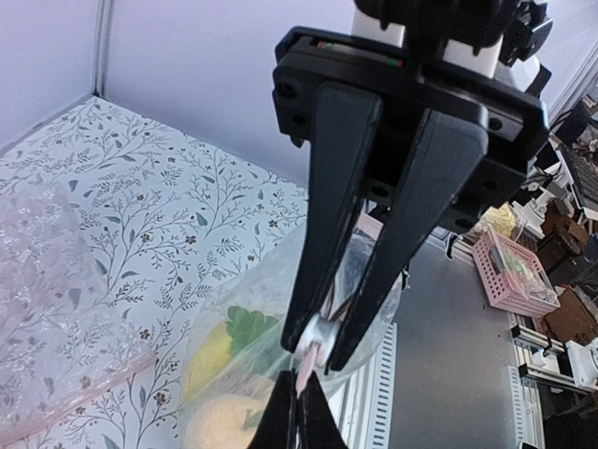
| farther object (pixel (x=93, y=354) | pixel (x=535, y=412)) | pixel (x=535, y=412) |
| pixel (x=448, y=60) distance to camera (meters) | 0.089 |
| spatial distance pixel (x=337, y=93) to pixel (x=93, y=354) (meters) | 0.411 |
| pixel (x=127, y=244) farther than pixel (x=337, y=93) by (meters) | 0.363 |
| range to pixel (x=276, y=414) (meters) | 0.067 |
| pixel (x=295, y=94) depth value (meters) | 0.106 |
